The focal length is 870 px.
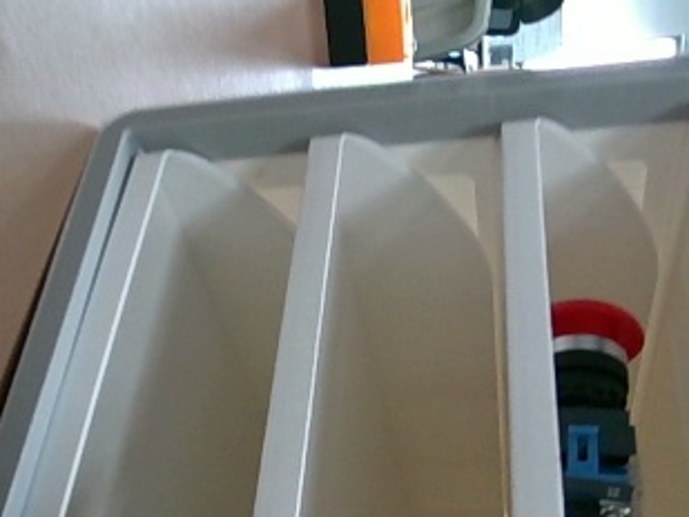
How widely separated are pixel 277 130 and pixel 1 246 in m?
0.106

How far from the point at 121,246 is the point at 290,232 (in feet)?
0.244

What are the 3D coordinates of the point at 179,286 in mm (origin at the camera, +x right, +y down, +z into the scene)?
(-61, 11, 317)

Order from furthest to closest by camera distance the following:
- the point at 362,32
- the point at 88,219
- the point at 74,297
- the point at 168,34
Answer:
the point at 362,32 → the point at 168,34 → the point at 88,219 → the point at 74,297

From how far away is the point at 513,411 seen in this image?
0.223m

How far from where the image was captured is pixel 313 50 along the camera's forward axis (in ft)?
2.335

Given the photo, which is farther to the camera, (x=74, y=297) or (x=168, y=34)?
(x=168, y=34)

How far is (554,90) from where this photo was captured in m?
0.298

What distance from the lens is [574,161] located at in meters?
0.309

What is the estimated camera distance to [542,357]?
0.234 metres

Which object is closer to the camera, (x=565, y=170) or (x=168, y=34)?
(x=565, y=170)

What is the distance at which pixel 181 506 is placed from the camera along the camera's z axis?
30.3cm

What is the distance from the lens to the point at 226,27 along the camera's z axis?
0.482 meters

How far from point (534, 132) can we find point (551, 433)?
116 millimetres

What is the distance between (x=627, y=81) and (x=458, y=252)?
0.084 meters

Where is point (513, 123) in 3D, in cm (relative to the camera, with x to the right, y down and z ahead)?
(5.7, -4.4, 30.0)

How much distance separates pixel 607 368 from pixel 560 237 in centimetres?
8.0

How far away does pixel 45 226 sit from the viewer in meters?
0.280

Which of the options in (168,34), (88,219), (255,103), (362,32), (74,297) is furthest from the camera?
(362,32)

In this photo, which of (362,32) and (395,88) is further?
(362,32)

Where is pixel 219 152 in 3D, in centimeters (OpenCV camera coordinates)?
(-4.6, -3.8, 32.0)

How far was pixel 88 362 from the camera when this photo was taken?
0.260 meters

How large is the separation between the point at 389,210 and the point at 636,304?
107 mm
